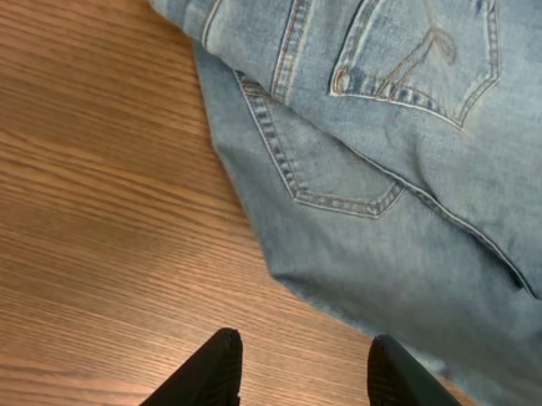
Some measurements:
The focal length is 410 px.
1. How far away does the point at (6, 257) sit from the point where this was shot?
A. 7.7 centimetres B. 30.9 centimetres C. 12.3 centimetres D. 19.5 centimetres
B
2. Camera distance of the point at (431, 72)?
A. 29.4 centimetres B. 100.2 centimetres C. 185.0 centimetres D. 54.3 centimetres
A
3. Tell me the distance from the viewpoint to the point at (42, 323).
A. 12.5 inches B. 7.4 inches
A
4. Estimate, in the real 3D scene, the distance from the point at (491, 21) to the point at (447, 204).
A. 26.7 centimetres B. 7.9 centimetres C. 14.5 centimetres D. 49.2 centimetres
C
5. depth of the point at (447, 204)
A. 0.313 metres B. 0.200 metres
A
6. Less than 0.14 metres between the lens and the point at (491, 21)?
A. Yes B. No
B
